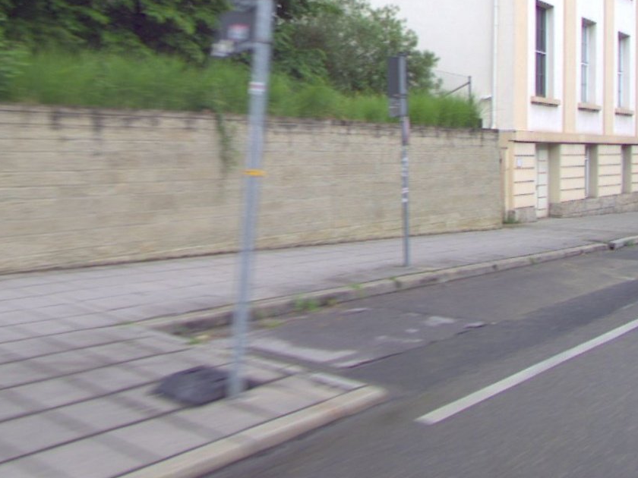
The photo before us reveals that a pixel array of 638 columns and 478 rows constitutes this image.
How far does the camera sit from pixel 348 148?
15333 millimetres

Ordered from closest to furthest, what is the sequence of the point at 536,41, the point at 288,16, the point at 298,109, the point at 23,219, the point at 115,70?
the point at 23,219 → the point at 115,70 → the point at 298,109 → the point at 288,16 → the point at 536,41

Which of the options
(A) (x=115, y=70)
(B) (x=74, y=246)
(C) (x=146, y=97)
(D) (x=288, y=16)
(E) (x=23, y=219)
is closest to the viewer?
(E) (x=23, y=219)

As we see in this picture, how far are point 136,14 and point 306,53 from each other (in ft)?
14.2

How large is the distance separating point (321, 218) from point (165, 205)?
13.7 feet

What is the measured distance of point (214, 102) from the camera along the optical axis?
12.2 m

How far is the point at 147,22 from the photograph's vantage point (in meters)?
14.6

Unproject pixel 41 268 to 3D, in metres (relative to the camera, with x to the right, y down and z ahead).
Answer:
(-3.55, 0.40, 9.30)

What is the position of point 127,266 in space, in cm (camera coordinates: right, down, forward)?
(-260, 38, 1006)

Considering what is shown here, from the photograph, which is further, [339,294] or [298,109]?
[298,109]

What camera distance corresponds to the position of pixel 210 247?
1201 cm

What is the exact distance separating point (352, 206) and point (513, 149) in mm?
9999

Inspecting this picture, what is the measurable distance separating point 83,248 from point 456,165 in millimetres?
11559

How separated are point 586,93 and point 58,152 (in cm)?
2494

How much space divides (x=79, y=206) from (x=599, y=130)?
2453cm

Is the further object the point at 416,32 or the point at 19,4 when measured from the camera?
the point at 416,32

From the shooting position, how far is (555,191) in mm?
27525

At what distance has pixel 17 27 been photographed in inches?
450

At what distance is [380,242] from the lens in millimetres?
15173

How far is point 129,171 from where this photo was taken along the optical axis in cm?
1054

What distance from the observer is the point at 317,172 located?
14502 millimetres

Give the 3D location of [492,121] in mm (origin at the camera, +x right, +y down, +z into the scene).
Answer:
(5159, -3501, 24292)

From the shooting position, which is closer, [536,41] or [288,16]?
[288,16]
